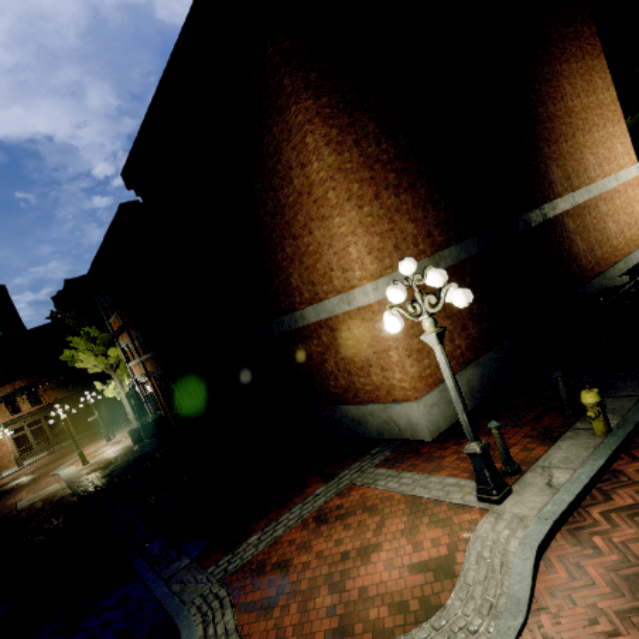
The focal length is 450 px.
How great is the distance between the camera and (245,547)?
25.4 ft

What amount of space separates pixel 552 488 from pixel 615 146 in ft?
50.0

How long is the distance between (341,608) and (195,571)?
3.29 meters

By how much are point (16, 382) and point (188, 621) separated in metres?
41.3

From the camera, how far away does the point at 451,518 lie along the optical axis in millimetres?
6527

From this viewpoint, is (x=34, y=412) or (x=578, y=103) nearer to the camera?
(x=578, y=103)

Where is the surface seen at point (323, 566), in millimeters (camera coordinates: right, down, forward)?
(50, 3678, 6425)

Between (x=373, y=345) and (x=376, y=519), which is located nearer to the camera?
(x=376, y=519)

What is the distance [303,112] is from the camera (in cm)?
930

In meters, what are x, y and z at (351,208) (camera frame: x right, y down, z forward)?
(0.60, -2.21, 9.57)

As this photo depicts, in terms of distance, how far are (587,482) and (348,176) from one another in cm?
686

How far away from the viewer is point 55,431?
129 ft

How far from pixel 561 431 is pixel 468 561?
3.44m

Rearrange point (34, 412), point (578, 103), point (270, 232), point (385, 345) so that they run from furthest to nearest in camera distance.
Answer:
point (34, 412), point (578, 103), point (270, 232), point (385, 345)

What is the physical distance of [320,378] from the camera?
11.9m

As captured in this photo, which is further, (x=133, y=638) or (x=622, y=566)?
(x=133, y=638)

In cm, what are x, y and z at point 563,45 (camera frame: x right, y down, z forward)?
(766, -859, 1622)

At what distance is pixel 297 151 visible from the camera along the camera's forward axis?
975cm

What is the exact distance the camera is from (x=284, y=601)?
6.00 m

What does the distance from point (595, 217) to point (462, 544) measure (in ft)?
43.8

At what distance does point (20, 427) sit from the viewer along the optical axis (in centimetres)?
3784

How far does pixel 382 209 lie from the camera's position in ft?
33.1

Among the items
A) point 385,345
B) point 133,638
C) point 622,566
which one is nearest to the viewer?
point 622,566
